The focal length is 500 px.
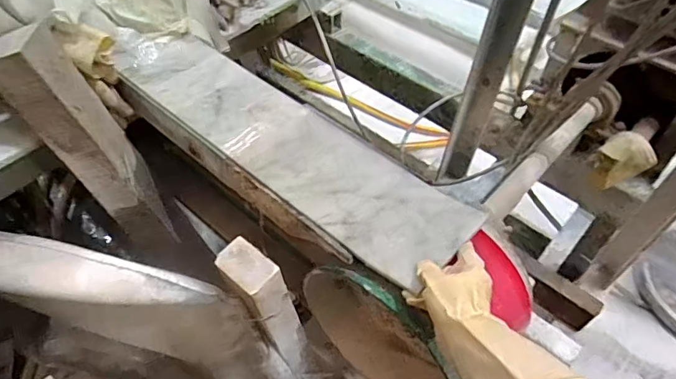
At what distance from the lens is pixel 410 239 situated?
0.619m

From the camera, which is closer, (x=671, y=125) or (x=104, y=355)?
(x=671, y=125)

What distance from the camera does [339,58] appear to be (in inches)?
55.04

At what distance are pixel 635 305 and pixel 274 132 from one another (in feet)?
3.963

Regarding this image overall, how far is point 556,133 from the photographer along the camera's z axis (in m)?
0.932

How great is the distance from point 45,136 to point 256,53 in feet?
3.612

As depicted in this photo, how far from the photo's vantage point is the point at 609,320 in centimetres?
139.3

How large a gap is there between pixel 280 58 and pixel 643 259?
1366 millimetres

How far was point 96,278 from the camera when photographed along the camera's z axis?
68.6cm

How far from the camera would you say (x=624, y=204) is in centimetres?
108.5

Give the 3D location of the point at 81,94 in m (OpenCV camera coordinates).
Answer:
(-0.392, -0.146, 0.737)

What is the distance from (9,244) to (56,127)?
0.187m

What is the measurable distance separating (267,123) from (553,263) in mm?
681

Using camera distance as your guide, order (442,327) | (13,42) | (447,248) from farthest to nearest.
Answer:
(13,42)
(447,248)
(442,327)

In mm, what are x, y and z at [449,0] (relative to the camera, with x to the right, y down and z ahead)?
(550, -948, 2571)

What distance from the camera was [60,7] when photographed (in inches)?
28.09

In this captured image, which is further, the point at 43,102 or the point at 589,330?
the point at 589,330

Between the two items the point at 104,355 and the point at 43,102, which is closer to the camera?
the point at 43,102

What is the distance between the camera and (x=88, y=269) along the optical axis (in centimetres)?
68.8

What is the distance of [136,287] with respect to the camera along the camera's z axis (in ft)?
2.211

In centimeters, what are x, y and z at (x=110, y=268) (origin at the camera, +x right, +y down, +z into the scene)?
(-32.7, 11.3, 68.8)

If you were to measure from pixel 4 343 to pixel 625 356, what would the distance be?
1.622m

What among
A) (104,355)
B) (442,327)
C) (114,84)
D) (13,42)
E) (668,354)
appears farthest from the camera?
(668,354)
